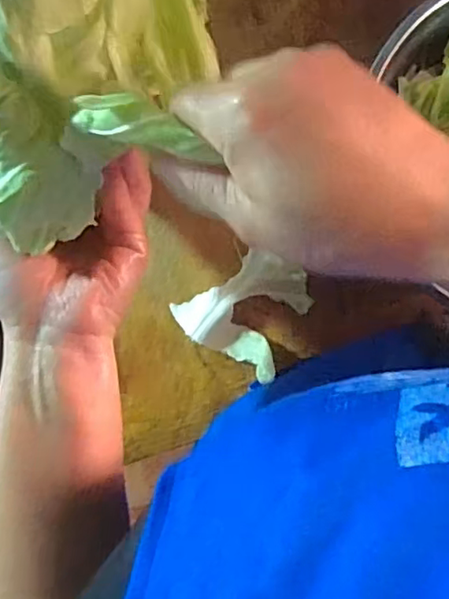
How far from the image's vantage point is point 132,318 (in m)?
0.47

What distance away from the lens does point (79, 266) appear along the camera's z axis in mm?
337

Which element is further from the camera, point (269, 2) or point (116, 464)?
point (269, 2)

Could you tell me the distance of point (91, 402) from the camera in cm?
32.8

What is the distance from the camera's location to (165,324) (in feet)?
1.56

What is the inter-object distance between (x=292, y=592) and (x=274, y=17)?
0.39 meters

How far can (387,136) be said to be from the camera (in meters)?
0.20

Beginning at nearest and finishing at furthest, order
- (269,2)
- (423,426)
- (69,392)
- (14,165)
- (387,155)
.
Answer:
(387,155) → (423,426) → (14,165) → (69,392) → (269,2)

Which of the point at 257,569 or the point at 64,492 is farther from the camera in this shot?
the point at 64,492

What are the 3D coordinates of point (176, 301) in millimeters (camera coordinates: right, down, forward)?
(-37, -1, 470)

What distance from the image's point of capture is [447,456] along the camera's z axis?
21.0 centimetres

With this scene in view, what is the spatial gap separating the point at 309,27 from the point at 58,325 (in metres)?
0.29

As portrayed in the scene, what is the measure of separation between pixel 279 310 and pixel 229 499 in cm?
23.8

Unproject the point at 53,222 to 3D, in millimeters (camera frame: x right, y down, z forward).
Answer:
(-84, -39, 292)

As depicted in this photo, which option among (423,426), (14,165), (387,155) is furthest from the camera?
(14,165)

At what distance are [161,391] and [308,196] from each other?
0.31 metres

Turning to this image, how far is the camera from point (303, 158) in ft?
0.63

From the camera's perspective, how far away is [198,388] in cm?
47.0

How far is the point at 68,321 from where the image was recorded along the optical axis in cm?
32.1

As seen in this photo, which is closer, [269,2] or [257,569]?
[257,569]

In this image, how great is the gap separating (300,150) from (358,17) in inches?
11.79

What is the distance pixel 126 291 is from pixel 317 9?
272 mm

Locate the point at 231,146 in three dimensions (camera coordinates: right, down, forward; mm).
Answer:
(3, -54, 202)
